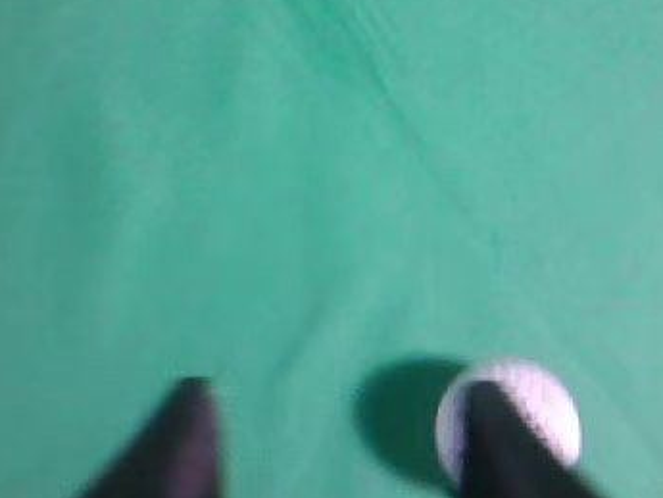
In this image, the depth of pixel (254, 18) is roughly 35.7 centimeters.
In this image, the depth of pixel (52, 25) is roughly 36.1 centimeters.
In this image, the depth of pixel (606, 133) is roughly 33.7 centimeters.
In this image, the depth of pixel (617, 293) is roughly 32.2 centimeters.
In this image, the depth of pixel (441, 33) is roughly 35.2 centimeters.
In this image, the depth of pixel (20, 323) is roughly 32.8 centimeters.
